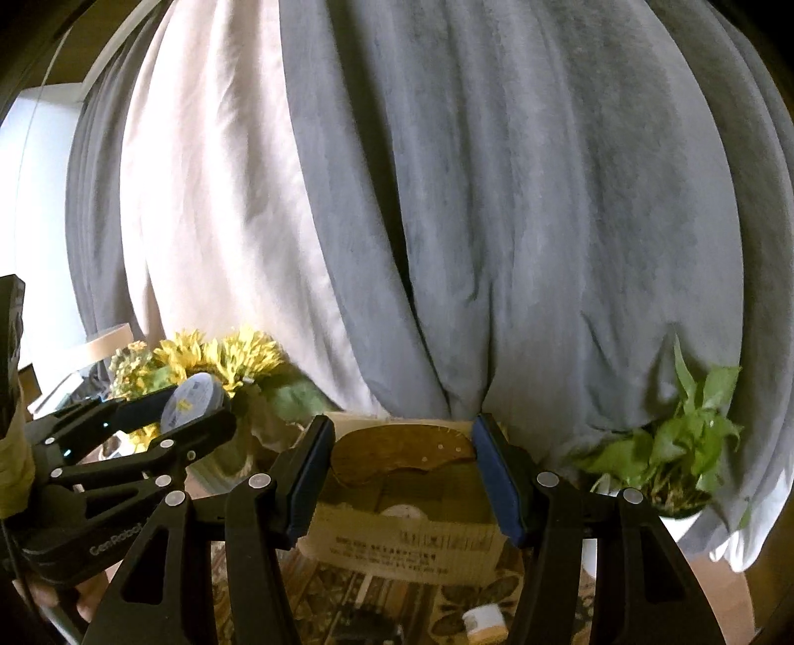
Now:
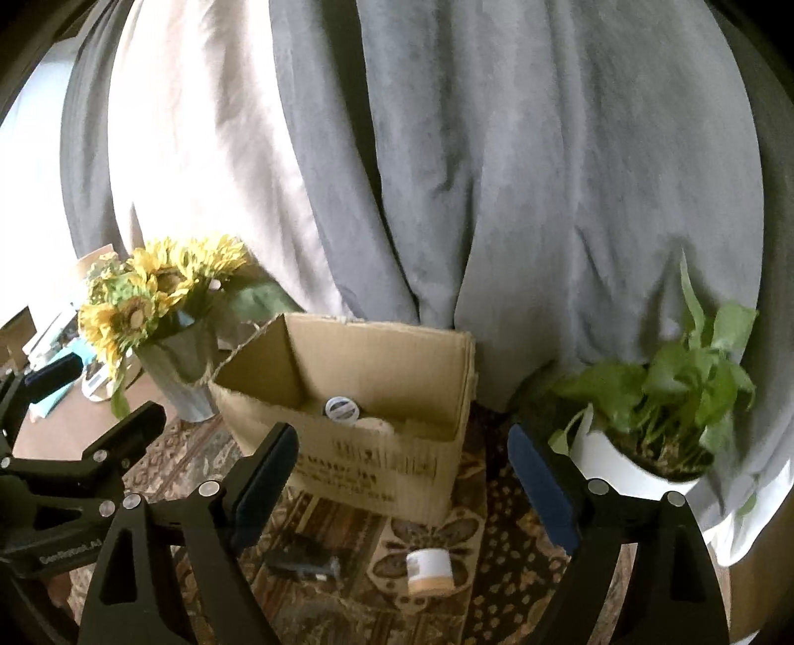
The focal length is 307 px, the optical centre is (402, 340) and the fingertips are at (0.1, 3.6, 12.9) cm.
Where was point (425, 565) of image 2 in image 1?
[480, 620]
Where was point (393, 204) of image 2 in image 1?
[428, 313]
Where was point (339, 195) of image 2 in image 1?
[379, 304]
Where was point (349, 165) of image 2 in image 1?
[388, 277]
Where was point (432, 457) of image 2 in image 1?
[489, 536]
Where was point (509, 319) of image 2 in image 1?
[532, 404]
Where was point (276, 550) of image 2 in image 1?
[338, 625]
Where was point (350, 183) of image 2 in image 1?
[390, 294]
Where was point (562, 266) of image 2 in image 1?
[573, 352]
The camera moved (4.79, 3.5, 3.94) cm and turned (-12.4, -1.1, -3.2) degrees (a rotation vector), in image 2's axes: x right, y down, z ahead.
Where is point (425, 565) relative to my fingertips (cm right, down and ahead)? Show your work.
Match in image 1: (480, 620)
Lens distortion: too large to triangulate
Depth ~ 20.6 cm
Right of the camera ~ 1.9 cm
Down from the camera ~ 18.9 cm
From the fingertips = (right, down, depth) - fingertips = (1.9, 18.9, 20.6) - (0.1, 3.6, 12.9) = (1.8, 15.3, 7.7) cm
Is that point where the fingertips would close? no
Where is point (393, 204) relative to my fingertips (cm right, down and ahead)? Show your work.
Match in image 1: (428, 313)
Lens distortion: small
With the camera's turn undone = (428, 313) rotated by (12.4, 1.1, 3.2) degrees = (439, 245)
Shift in x = 439 - 393 = 46 px
Pixels from centre = 439 - 402 = 37 px
Depth = (focal length * move right - pixels from centre * move ahead) / shift = (307 * 4.79 - 37 * 3.94) / 46 = (1470.53 - 145.78) / 46 = 1324.75 / 46 = 28.8 cm
Right of the camera ~ -0.9 cm
Down from the camera ~ -13.7 cm
From the fingertips = (right, down, depth) - fingertips = (-0.9, -13.7, 28.8) - (0.1, 3.6, 12.9) = (-1.0, -17.3, 15.9) cm
Is that point where the fingertips would close? no
